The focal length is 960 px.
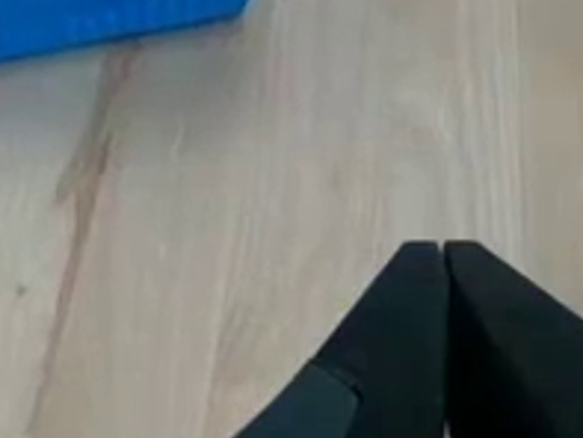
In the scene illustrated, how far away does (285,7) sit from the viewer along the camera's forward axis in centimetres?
35.4

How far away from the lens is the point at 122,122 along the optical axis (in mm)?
326

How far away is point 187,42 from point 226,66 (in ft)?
0.06

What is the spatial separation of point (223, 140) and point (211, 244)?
0.127 feet

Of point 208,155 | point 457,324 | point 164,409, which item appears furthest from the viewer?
point 208,155

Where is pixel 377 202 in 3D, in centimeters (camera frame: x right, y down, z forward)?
(2.8, -0.6, 31.6)

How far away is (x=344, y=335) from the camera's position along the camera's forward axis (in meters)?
0.08

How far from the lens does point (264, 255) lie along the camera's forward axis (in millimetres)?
305

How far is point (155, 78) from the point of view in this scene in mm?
335

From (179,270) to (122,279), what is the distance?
0.02 metres

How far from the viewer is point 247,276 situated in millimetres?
301

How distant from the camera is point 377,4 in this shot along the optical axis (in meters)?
0.36

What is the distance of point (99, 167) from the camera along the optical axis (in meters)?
0.32

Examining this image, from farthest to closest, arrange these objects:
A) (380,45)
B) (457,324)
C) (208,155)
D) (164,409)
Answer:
(380,45) > (208,155) > (164,409) > (457,324)

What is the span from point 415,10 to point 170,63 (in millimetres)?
94

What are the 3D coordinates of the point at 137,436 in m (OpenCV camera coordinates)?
(-0.042, 0.060, 0.277)

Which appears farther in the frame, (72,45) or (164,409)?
(72,45)

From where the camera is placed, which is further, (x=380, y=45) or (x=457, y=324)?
(x=380, y=45)

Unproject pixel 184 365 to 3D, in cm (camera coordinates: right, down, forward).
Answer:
(-3.0, 4.2, 28.7)

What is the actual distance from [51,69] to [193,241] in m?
0.08

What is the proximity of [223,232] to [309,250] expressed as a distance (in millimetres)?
28

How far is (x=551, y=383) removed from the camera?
0.233ft

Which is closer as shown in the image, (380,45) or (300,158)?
(300,158)
